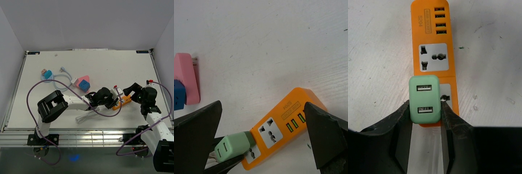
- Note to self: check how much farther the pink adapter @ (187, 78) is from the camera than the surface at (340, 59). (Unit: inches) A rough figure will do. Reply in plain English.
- 7 inches.
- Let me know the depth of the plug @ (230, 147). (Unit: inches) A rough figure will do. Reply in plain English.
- About 7 inches from the camera.
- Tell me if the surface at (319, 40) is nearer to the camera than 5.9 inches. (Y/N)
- N
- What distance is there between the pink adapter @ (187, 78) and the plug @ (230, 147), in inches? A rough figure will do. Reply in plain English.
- 10 inches or so.
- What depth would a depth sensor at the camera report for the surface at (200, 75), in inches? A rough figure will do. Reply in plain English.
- Its depth is about 15 inches.
